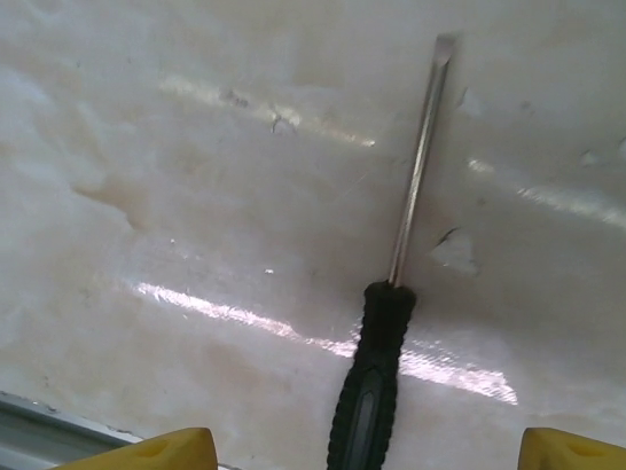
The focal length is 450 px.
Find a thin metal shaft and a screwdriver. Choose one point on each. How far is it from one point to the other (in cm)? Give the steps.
Thin metal shaft: pixel (446, 42), depth ~ 12.6 cm
Screwdriver: pixel (367, 404), depth ~ 14.1 cm
Gap in the image plane ~ 10.8 cm
Depth gap = 14.1 - 12.6 = 1.5 cm
Distance = sqrt(gap in the image plane**2 + depth gap**2) = sqrt(10.8**2 + 1.5**2) = 10.9 cm
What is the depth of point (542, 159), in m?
0.131
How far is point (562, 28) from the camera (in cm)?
12.2
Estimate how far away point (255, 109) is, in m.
0.136
